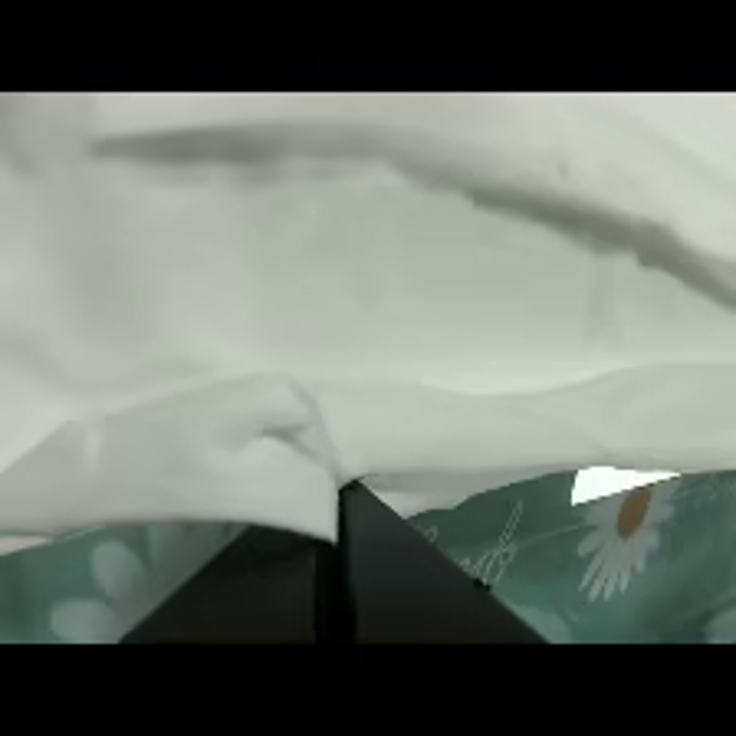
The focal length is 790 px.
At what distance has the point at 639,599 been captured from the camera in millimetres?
531

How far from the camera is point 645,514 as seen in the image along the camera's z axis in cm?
50.1

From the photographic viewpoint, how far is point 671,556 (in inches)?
21.43

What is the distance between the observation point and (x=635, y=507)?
19.29 inches

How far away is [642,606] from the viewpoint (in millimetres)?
538

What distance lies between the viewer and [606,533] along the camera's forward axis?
47.6cm

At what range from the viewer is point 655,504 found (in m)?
0.51
